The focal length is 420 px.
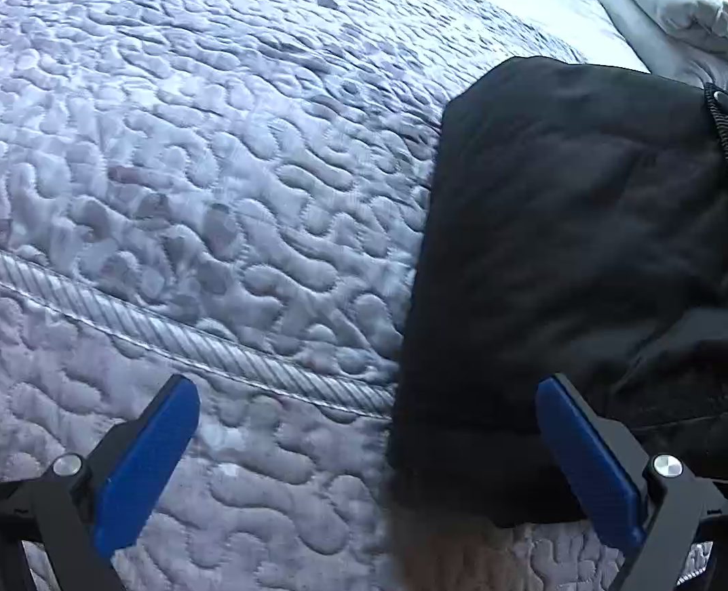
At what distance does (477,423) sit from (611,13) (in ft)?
4.298

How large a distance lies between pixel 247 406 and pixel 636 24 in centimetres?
128.9

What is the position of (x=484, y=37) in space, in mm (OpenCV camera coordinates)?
(150, -320, 435)

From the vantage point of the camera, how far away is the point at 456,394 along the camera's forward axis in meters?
0.171

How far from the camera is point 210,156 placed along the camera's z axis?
214 millimetres

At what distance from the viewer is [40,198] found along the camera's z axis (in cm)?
16.5

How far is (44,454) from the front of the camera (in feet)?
0.431

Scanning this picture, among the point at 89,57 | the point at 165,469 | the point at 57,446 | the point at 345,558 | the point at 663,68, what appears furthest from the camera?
the point at 663,68

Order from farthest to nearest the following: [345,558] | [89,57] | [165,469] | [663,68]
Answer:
1. [663,68]
2. [89,57]
3. [345,558]
4. [165,469]

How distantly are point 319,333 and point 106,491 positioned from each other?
145 millimetres

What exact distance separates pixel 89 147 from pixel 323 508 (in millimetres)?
223

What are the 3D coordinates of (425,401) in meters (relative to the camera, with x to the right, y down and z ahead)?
(0.027, 0.047, 0.180)

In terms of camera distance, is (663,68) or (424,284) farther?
(663,68)

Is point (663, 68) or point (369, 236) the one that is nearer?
point (369, 236)

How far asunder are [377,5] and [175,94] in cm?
26.9

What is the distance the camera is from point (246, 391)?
18.1cm

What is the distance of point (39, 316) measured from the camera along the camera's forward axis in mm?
152

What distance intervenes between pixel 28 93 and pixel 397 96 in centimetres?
27.4

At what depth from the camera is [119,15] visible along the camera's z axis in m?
0.230

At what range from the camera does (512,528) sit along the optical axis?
20.2 centimetres

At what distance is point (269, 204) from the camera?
8.57 inches

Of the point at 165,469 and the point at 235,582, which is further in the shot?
the point at 235,582

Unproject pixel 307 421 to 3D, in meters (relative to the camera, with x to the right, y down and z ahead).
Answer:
(-0.026, 0.058, 0.186)
